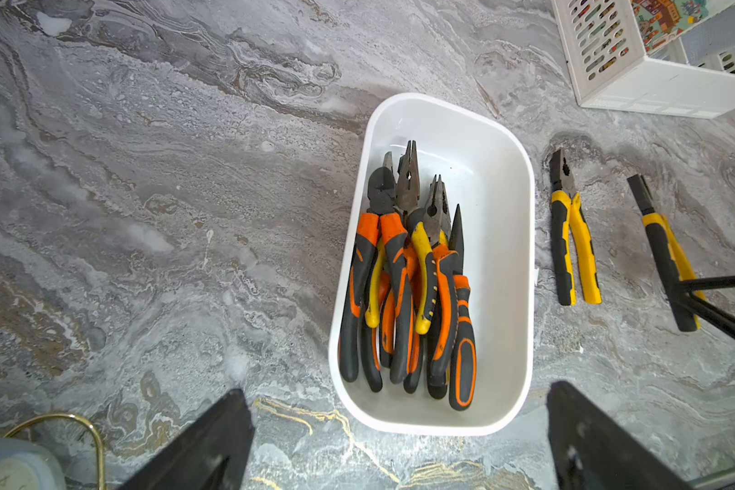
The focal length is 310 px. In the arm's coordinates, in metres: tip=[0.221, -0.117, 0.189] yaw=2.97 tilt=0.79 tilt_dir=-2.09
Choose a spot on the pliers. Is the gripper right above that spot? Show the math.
Pliers: at (568, 219)
Spot straight below the gripper: (340, 351)
Error right in the picture ≈ 0.266 m
Error up in the picture ≈ 0.120 m
Picture right, in the arm's axes = (cos(yaw), sin(yaw)) = (cos(2.97), sin(2.97)) = (-0.985, 0.171)
Picture up, in the arm's axes = (-sin(yaw), cos(yaw)) = (-0.171, -0.985)
Move = error right × picture right + error up × picture up = 0.266 × (-0.985, 0.171) + 0.120 × (-0.171, -0.985) = (-0.283, -0.073) m
Goal = tip + move = (0.221, -0.117) + (-0.283, -0.073) = (-0.062, -0.190) m
Distance to move = √((-0.283)² + (-0.073)²) = 0.292 m
Lined up (within 0.02 m)? 0.292 ≥ 0.02, so no
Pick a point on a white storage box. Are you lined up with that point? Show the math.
White storage box: at (468, 149)
Spot straight below the gripper: (340, 351)
Error right in the picture ≈ 0.126 m
Error up in the picture ≈ 0.172 m
Picture right, in the arm's axes = (cos(yaw), sin(yaw)) = (cos(2.97), sin(2.97)) = (-0.985, 0.171)
Picture up, in the arm's axes = (-sin(yaw), cos(yaw)) = (-0.171, -0.985)
Move = error right × picture right + error up × picture up = 0.126 × (-0.985, 0.171) + 0.172 × (-0.171, -0.985) = (-0.154, -0.148) m
Goal = tip + move = (0.221, -0.117) + (-0.154, -0.148) = (0.067, -0.265) m
Distance to move = √((-0.154)² + (-0.148)²) = 0.214 m
Lined up (within 0.02 m)? 0.214 ≥ 0.02, so no
